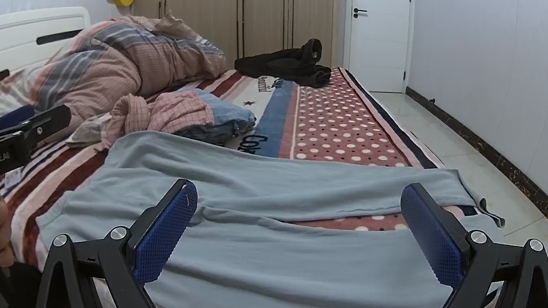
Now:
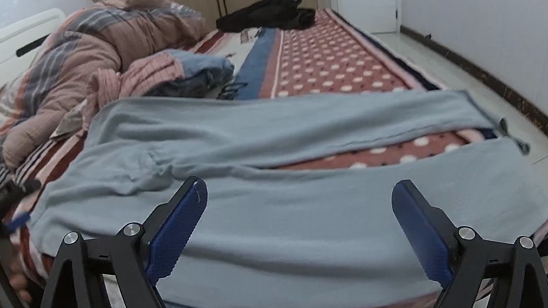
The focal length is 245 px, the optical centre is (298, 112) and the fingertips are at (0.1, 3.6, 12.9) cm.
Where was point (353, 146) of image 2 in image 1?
[359, 212]
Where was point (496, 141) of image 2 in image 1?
[474, 217]
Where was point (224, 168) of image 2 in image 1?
[252, 218]
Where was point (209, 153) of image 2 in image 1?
[237, 201]
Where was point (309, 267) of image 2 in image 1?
[320, 300]
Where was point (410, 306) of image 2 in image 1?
out of view
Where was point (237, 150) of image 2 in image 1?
[262, 203]
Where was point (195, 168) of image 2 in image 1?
[226, 213]
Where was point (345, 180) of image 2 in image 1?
[351, 239]
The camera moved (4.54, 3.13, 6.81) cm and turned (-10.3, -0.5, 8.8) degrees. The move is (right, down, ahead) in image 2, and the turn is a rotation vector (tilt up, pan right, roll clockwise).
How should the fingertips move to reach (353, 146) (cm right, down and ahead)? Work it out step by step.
Match in image 1: (359, 212)
Lens distortion: too large to triangulate
Depth ≈ 29.4 cm
Right of the camera ≈ 6.9 cm
Down from the camera ≈ 4.1 cm
Offset = (right, down, depth) − fingertips = (6.9, 4.1, 29.4) − (0.1, 3.6, 12.9) = (6.8, 0.5, 16.5) cm
If I closed now, would that point be between the fingertips? no
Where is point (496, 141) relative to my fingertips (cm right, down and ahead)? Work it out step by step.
Match in image 1: (474, 217)
Lens distortion: too large to triangulate
Depth ≈ 23.1 cm
Right of the camera ≈ 25.0 cm
Down from the camera ≈ 3.7 cm
Offset = (right, down, depth) − fingertips = (25.0, 3.7, 23.1) − (0.1, 3.6, 12.9) = (24.9, 0.1, 10.2) cm
If I closed now, would that point be between the fingertips? no
